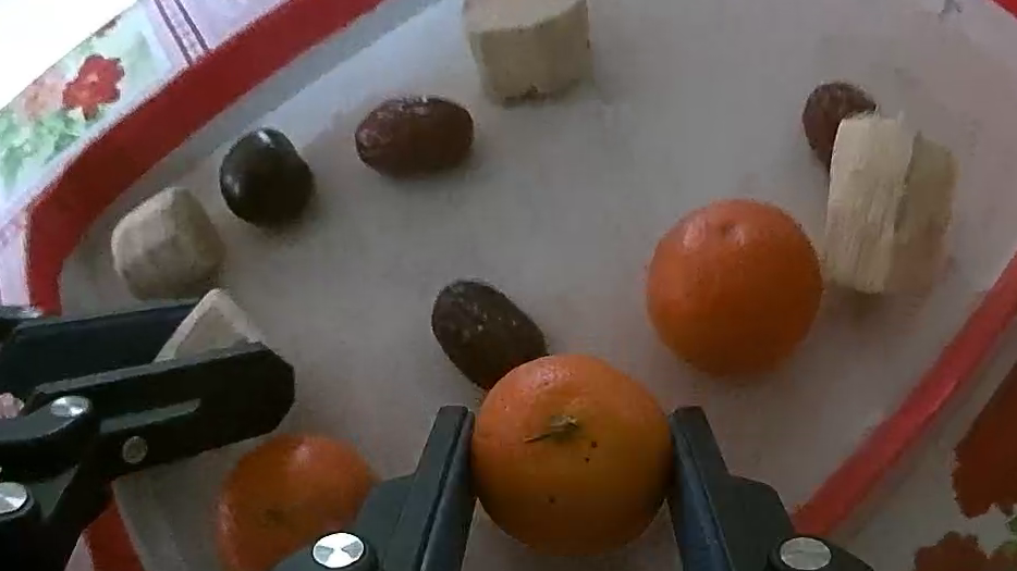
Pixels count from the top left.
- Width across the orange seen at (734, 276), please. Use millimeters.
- About 34 mm across.
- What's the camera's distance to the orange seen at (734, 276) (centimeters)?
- Estimated at 12.2 cm.
